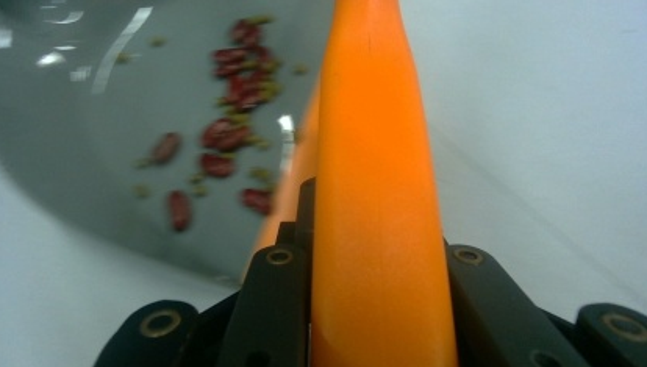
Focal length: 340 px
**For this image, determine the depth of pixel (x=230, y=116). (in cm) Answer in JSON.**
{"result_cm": 15.6}

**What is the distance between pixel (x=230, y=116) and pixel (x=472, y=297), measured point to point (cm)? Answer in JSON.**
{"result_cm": 12.8}

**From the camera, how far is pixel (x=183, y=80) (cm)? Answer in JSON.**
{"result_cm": 16.7}

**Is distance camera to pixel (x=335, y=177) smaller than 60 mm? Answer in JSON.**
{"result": false}

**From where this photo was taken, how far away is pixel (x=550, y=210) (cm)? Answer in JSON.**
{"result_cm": 12.9}

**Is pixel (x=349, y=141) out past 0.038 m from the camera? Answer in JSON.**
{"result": true}

